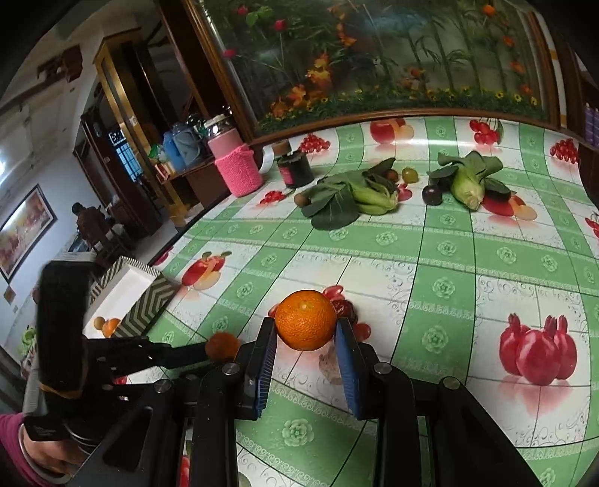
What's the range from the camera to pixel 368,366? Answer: 7.8 cm
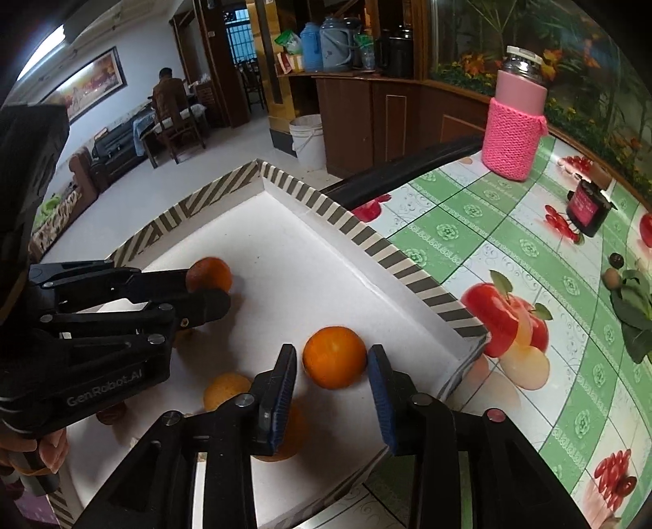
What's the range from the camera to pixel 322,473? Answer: 10.2 cm
